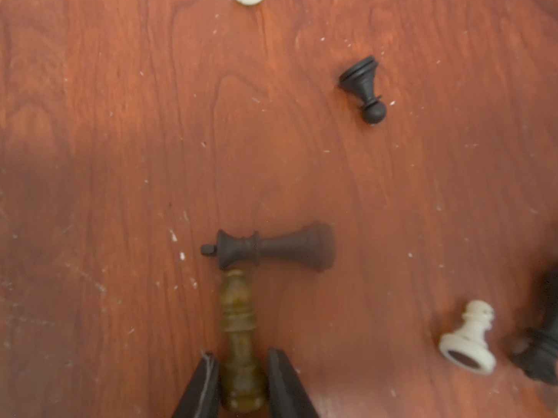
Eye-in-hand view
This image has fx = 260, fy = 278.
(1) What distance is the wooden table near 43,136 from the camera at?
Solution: 10 centimeters
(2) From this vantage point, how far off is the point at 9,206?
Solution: 9 centimeters
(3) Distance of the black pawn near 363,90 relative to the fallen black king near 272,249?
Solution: 7 centimeters
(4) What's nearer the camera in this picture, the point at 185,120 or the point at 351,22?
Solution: the point at 185,120
